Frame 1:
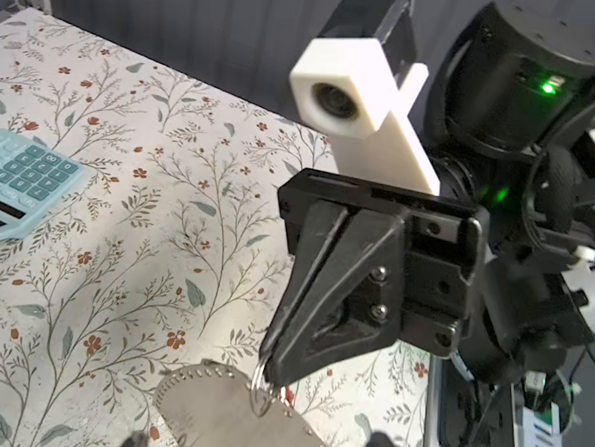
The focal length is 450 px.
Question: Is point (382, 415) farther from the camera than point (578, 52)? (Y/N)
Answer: Y

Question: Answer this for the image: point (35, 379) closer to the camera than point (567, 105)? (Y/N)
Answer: N

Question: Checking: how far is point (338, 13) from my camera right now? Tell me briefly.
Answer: Depth: 181 mm.

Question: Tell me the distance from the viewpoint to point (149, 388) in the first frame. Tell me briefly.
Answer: 393 mm from the camera.

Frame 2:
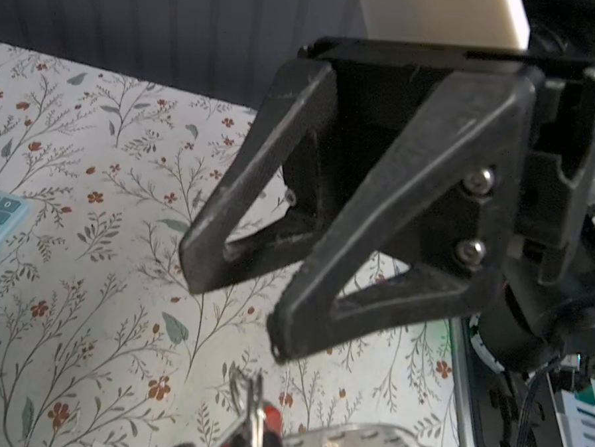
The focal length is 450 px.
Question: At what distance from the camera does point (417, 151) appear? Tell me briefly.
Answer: 117 mm.

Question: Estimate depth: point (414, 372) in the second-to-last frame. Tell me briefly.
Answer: Somewhere near 482 mm.

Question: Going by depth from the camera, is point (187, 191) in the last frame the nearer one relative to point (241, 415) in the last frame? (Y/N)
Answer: N

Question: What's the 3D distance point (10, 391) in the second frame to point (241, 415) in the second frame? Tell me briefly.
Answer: About 181 mm.

